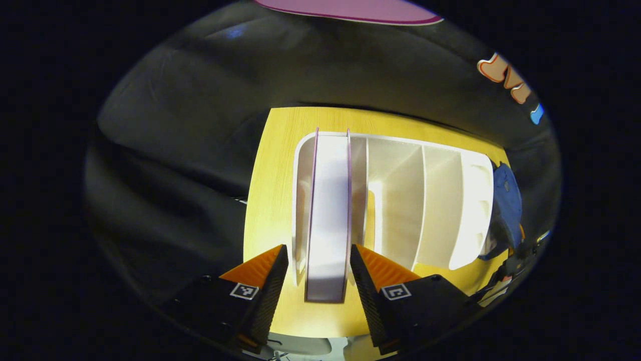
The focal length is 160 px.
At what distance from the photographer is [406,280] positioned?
0.228 ft

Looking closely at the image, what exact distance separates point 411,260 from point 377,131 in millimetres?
330

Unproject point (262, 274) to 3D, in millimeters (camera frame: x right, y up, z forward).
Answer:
(-39, -67, 85)

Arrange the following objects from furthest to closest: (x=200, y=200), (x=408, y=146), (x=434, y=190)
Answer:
(x=200, y=200)
(x=434, y=190)
(x=408, y=146)

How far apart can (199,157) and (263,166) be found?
0.200 meters

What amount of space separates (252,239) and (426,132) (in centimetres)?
55.8

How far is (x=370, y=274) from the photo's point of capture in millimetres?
84

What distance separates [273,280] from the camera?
0.277 ft

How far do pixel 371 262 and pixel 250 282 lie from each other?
0.084m

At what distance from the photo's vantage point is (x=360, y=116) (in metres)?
0.367

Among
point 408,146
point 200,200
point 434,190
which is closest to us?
point 408,146

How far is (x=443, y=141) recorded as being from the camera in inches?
14.82

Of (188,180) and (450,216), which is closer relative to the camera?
(450,216)

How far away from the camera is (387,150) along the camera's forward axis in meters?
0.201

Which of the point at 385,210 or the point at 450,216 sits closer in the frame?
the point at 450,216

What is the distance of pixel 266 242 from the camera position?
31.2 centimetres

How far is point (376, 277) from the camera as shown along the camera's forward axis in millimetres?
79

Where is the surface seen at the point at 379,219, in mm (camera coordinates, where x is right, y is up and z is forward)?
(126, -87, 322)

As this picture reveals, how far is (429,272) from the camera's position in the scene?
28.5 cm

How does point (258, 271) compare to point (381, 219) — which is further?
point (381, 219)

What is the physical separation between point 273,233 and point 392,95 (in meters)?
0.424

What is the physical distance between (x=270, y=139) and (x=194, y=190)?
1.058 feet

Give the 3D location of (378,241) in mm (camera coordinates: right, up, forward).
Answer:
(123, -141, 313)
